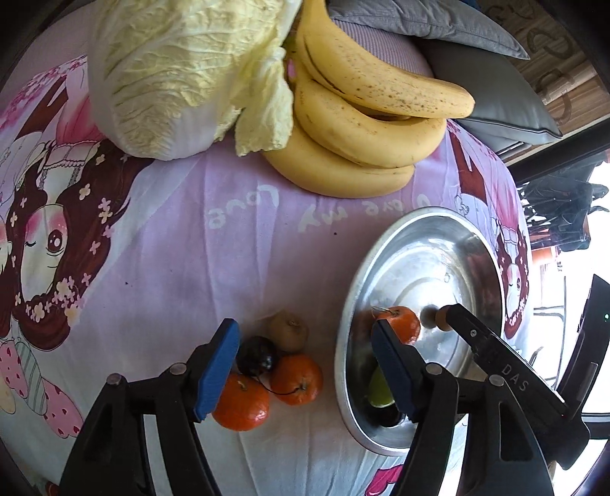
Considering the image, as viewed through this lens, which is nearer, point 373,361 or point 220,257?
point 220,257

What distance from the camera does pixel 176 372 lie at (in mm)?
69

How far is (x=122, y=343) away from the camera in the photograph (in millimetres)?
120

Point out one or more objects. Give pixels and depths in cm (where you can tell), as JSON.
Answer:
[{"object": "pink cartoon cloth", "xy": [171, 244], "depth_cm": 14.1}, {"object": "brown kiwi-like fruit", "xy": [288, 329], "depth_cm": 14.4}, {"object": "steel bowl", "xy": [347, 343]}, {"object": "napa cabbage", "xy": [178, 72]}, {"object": "dark cherry", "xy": [256, 355], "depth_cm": 13.5}]

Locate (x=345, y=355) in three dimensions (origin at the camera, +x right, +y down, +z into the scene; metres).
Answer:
(0.026, 0.059, 0.138)

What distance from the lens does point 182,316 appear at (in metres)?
0.138

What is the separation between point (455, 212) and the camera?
0.604ft

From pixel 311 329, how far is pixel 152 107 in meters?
0.168

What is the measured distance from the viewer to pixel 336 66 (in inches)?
3.70

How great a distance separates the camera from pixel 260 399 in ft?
0.404

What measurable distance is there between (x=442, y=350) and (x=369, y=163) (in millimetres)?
201

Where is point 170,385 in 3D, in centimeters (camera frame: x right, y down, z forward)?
(-4.6, 4.2, 6.2)

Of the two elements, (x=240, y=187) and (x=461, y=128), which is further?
(x=461, y=128)

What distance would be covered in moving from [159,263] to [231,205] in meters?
0.065

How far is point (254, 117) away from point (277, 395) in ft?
0.524

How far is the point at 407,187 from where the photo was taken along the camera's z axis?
0.717ft

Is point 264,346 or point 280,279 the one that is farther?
point 280,279

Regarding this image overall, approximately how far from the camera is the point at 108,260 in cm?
12.4
